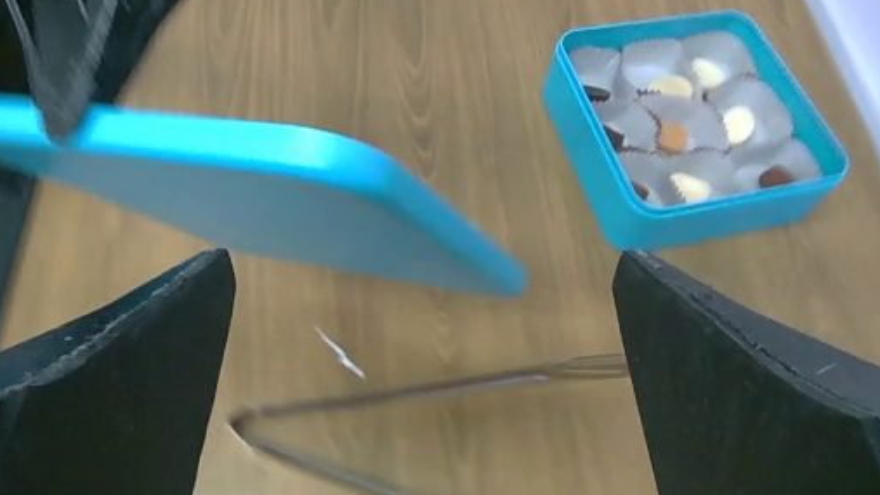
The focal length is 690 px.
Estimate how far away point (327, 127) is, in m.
0.627
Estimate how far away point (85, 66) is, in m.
0.210
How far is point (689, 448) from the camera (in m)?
0.109
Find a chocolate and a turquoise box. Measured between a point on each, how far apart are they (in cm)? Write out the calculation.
Chocolate: at (672, 136), depth ≈ 59.4 cm
Turquoise box: at (724, 214), depth ≈ 55.2 cm
Gap in the image plane ≈ 7.5 cm
Depth gap = 59.4 − 55.2 = 4.2 cm
Distance = √(gap in the image plane² + depth gap²) = √(7.5² + 4.2²) = 8.6 cm
